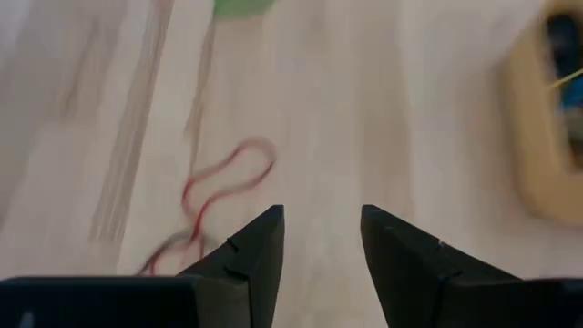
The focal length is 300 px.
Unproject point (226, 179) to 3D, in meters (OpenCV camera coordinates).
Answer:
(-0.056, 0.011, 0.246)

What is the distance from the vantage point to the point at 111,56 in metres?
0.28

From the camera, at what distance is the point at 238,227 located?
233 mm

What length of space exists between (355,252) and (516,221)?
13.9cm

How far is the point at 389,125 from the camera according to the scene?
268 millimetres

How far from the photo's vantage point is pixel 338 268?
226mm

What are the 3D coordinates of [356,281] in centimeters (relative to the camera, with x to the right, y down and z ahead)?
(4.8, 8.8, 22.3)

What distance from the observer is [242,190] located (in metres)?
0.24

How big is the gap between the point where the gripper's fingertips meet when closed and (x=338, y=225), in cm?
13.3

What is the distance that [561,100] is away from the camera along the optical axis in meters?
0.25

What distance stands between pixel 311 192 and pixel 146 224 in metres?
0.13

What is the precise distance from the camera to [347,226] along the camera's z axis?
0.24 m

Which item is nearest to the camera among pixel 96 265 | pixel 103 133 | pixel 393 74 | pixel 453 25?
pixel 96 265

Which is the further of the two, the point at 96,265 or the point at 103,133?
the point at 103,133

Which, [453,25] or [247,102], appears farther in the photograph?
[453,25]

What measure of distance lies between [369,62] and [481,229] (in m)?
0.18

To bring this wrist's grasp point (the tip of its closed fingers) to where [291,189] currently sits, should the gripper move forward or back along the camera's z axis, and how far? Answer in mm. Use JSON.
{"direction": "forward", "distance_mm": 136}

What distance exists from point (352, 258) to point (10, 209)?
0.27 meters

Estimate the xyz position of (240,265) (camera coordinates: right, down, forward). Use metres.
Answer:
(-0.011, 0.021, 0.063)

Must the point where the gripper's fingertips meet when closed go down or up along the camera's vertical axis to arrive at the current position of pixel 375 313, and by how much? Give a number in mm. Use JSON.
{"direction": "down", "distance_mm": 90}

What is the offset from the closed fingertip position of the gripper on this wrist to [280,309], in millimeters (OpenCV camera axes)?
(-20, 86, 106)

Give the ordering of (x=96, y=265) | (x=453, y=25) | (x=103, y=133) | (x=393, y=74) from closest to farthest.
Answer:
(x=96, y=265) < (x=103, y=133) < (x=393, y=74) < (x=453, y=25)

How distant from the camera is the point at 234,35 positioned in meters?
0.29

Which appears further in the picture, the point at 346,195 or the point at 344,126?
the point at 344,126

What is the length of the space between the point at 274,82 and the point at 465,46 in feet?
0.66

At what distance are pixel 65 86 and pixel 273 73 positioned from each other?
0.629ft

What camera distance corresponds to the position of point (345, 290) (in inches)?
8.70
